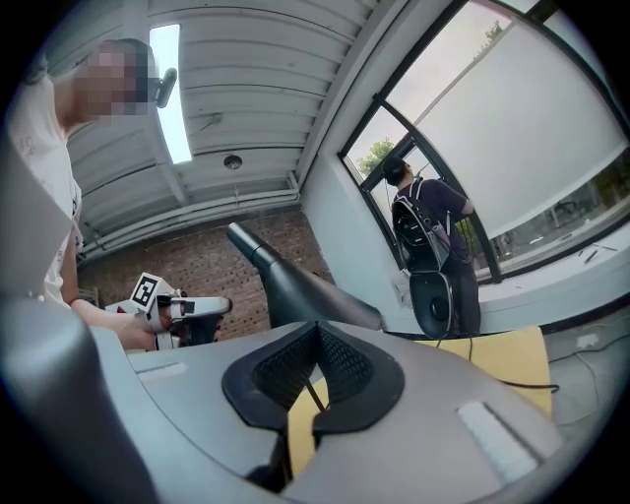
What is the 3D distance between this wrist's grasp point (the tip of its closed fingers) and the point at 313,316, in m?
0.055

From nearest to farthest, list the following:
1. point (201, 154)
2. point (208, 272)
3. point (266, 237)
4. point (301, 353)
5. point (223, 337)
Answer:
point (301, 353), point (201, 154), point (223, 337), point (208, 272), point (266, 237)

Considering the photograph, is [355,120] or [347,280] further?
[347,280]

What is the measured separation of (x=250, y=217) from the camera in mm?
2344

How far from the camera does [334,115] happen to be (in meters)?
1.413

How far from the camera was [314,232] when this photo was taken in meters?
2.653

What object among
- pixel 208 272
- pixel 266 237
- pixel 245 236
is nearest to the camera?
pixel 245 236

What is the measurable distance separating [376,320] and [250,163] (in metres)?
2.401

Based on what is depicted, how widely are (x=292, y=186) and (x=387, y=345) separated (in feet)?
8.482

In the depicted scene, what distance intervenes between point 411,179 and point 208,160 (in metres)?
2.235

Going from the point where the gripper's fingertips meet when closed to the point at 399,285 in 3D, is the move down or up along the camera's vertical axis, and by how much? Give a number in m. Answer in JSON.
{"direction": "down", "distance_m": 0.348}

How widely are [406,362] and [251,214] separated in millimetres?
2676

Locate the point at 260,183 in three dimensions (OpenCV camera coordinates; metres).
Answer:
(-1.007, -1.116, 2.349)

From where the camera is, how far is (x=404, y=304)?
1.395m

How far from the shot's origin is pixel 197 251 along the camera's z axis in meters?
1.844

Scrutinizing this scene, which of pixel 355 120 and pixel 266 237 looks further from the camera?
pixel 266 237

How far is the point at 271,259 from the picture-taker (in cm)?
22.5

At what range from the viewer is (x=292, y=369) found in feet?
0.251

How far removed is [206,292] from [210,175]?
1645mm

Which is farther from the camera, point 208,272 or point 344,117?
point 208,272

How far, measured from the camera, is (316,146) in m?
1.807

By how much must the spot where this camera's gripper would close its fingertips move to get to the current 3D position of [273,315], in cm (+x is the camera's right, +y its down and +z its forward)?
(-5.5, 3.9, 8.0)

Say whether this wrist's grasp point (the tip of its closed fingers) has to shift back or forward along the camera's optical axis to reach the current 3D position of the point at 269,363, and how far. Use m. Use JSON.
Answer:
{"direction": "back", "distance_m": 0.040}

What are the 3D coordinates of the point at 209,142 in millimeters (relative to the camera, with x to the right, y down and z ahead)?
(-1265, -1225, 1261)

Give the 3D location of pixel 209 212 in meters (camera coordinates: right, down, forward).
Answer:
(-1.567, -0.514, 1.811)

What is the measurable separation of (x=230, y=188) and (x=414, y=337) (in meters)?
3.275

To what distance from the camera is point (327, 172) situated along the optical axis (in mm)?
1911
